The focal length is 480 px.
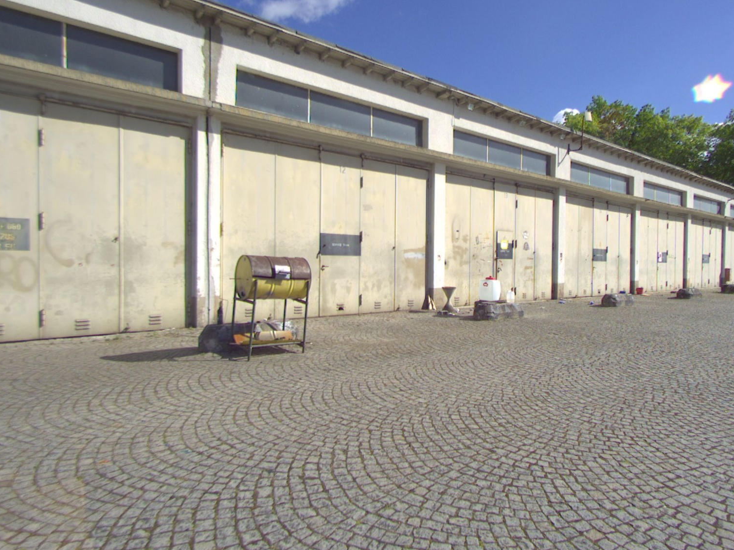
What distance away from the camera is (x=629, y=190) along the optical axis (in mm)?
19676

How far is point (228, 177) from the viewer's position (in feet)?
30.7

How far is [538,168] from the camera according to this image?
16.1 m

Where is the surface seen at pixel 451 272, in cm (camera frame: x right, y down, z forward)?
(233, -7, 1308)

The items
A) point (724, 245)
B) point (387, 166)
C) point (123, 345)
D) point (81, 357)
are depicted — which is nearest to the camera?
point (81, 357)

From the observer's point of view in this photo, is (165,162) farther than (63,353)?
Yes

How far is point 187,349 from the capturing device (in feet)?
22.7

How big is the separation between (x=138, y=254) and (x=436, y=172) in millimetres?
7297

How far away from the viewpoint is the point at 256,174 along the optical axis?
31.8 ft

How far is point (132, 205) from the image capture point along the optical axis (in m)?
8.38

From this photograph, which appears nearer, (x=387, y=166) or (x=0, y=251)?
(x=0, y=251)

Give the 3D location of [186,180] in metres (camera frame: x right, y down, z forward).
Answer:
(-3.25, -1.66, 8.91)

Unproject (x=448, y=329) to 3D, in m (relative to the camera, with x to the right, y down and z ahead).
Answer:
(1.57, 0.99, 9.14)

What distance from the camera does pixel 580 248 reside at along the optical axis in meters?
17.1

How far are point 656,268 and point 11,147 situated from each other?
2292 cm

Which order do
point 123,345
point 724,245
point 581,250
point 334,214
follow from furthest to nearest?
point 724,245 → point 581,250 → point 334,214 → point 123,345

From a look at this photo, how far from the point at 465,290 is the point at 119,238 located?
864 cm

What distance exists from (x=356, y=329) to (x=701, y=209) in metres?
23.4

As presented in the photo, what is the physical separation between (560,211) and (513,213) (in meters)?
2.48

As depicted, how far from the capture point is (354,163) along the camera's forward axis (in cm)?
1109

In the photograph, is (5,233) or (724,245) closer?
(5,233)

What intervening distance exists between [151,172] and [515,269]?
1056cm

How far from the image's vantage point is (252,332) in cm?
690
